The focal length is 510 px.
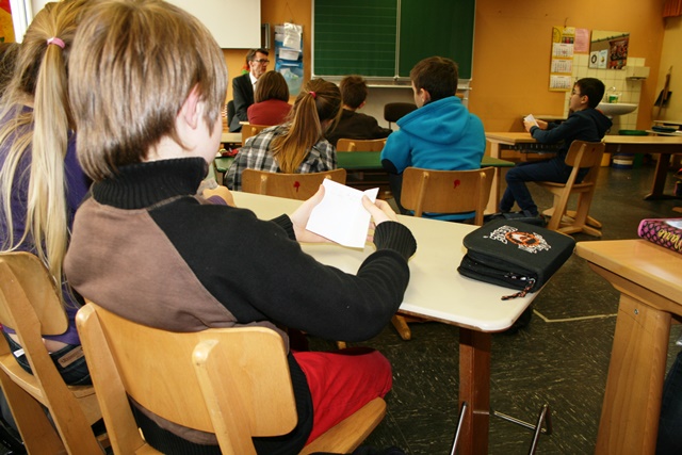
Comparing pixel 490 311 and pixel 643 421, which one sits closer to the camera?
pixel 490 311

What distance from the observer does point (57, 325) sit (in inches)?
40.5

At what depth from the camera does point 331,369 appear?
3.43 ft

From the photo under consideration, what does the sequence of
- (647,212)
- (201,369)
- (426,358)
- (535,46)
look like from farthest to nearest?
(535,46)
(647,212)
(426,358)
(201,369)

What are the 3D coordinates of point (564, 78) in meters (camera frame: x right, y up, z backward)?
(3.29, 2.20, -7.58)

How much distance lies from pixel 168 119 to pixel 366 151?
280 centimetres

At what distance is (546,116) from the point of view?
7438mm

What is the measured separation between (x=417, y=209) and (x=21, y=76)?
1.73 meters

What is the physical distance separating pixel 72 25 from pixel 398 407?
1.50m

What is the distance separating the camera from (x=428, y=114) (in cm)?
265

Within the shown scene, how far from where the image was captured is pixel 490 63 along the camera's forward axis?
727 centimetres

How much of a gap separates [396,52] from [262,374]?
6.51 meters

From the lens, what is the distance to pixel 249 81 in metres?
5.31

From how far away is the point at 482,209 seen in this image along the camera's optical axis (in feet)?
8.47

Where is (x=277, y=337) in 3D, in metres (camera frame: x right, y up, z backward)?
(-0.08, -0.14, -0.65)

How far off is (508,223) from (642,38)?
830 cm

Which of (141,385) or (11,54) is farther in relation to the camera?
(11,54)

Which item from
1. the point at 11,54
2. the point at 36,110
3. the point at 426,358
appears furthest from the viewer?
the point at 426,358

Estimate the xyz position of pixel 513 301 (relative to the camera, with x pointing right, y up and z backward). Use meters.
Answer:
(0.31, -0.13, -0.94)

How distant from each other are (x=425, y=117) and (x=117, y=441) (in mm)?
2182

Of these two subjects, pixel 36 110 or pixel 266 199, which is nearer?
pixel 36 110

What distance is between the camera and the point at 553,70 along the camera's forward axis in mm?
7535

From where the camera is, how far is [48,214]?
107 centimetres
